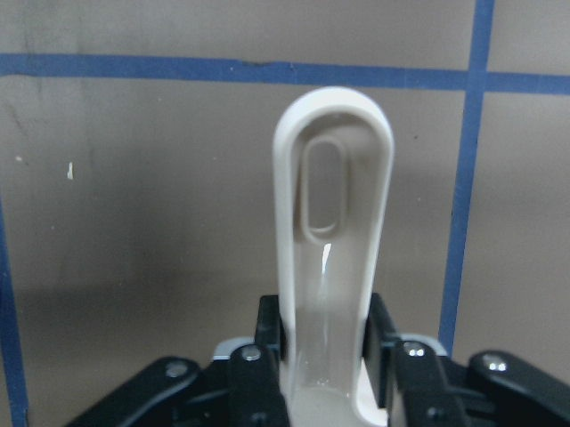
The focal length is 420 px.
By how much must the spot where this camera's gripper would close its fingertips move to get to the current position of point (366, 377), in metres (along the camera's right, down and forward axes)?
(0.017, 0.025, 0.001)

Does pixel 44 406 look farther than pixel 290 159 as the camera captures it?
Yes

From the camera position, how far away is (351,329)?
15.1 cm

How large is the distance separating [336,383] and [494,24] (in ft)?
0.60

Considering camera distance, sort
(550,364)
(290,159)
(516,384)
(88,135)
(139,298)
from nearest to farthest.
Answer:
1. (516,384)
2. (290,159)
3. (88,135)
4. (139,298)
5. (550,364)

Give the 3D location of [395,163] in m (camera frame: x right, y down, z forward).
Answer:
(0.053, -0.025, 0.213)

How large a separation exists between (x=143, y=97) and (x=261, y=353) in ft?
0.45

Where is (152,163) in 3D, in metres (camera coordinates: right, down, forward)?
(-0.067, -0.024, 0.202)

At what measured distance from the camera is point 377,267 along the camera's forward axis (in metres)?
0.23

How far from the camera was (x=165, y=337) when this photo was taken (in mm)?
222

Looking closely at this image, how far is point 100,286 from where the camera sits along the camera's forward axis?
212 millimetres

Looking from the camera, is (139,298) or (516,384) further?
(139,298)

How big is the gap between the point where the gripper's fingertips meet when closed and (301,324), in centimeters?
0.9

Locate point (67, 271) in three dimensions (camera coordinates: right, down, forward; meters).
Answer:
(-0.113, 0.030, 0.209)

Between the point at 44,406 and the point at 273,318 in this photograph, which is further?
the point at 44,406

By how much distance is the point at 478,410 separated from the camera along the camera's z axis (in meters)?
0.10

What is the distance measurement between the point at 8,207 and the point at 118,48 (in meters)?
0.09

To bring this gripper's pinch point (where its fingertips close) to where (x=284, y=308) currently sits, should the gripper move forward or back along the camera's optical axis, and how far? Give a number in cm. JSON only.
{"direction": "back", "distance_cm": 2.2}

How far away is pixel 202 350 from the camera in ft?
0.74

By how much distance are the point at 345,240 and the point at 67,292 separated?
149 millimetres

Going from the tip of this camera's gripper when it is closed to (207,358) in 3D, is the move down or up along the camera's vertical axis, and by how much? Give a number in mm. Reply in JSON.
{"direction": "down", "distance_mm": 41}

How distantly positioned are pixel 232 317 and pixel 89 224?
86mm

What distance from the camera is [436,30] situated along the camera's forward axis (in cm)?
20.1

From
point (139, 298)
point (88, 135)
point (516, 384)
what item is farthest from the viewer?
point (139, 298)

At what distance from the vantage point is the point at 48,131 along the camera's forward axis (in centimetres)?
19.4

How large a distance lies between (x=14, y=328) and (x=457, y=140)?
247mm

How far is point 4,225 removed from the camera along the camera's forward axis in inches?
7.91
